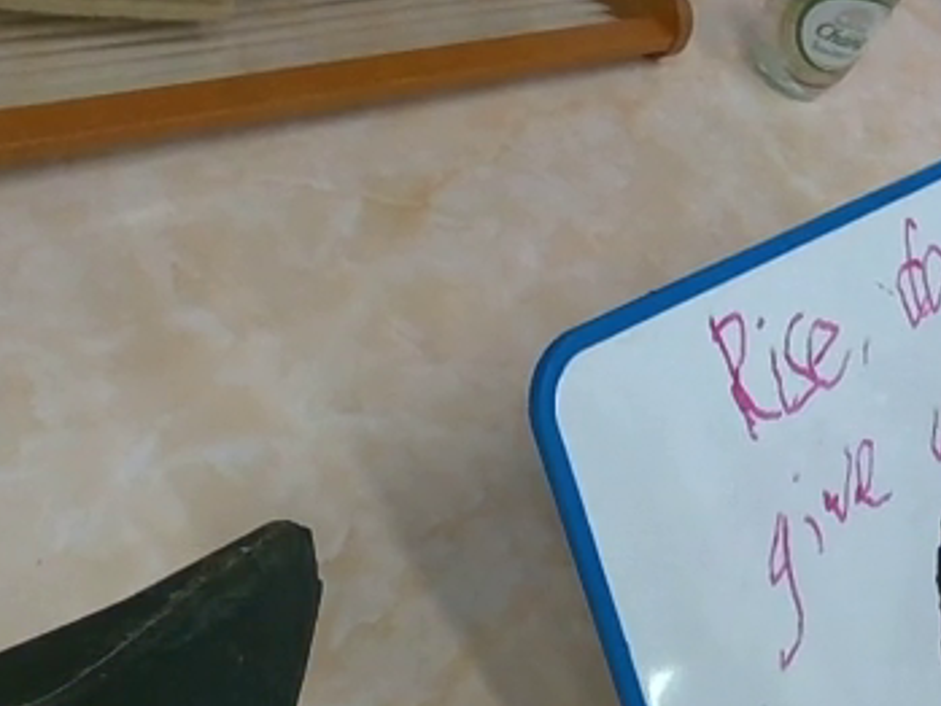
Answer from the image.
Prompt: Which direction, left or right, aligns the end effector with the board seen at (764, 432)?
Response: To line up with the board seen at (764, 432), the gripper must shift right.

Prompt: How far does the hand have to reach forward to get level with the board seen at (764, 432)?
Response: The fingertips would come level with the board seen at (764, 432) after a forward move of 12.6 centimetres.

